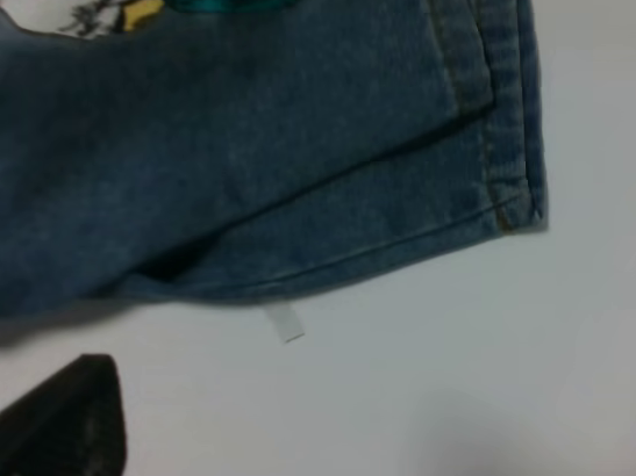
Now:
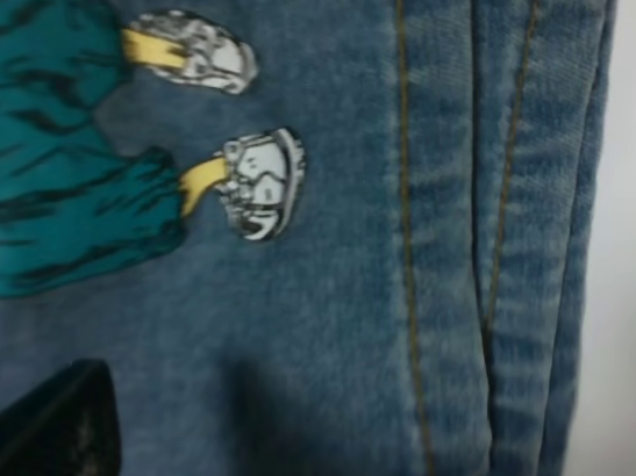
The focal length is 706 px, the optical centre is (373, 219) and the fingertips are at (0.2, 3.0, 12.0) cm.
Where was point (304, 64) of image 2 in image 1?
out of view
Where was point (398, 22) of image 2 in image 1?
out of view
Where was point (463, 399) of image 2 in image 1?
[469, 51]
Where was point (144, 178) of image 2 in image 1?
out of view
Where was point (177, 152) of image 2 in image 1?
out of view
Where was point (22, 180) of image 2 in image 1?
out of view
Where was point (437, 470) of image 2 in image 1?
[462, 92]
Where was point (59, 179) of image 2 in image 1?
out of view
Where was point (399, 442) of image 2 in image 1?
[438, 81]
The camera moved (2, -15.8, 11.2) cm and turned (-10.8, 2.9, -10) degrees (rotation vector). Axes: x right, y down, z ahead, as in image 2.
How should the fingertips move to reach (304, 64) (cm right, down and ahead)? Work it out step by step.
In image 1: out of view, so can't triangulate
Estimated depth ≈ 15.7 cm
Right of the camera = (x − centre x) × depth ÷ focal length = (304 − 373) × 15.7 ÷ 706 = -1.5 cm
Down from the camera = (y − centre y) × depth ÷ focal length = (64 − 219) × 15.7 ÷ 706 = -3.4 cm
From the fingertips = (right, down, depth) − fingertips = (-1.5, -3.4, 15.7) − (0.2, 3.0, 12.0) = (-1.7, -6.4, 3.7) cm
If I closed now, would that point be between the fingertips? no
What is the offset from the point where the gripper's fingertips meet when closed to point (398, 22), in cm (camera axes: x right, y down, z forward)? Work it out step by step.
In image 1: out of view, so can't triangulate
Estimated depth ≈ 15.7 cm
Right of the camera = (x − centre x) × depth ÷ focal length = (398 − 373) × 15.7 ÷ 706 = 0.6 cm
Down from the camera = (y − centre y) × depth ÷ focal length = (22 − 219) × 15.7 ÷ 706 = -4.4 cm
From the fingertips = (right, down, depth) − fingertips = (0.6, -4.4, 15.7) − (0.2, 3.0, 12.0) = (0.4, -7.4, 3.7) cm
If I closed now, would that point be between the fingertips? no
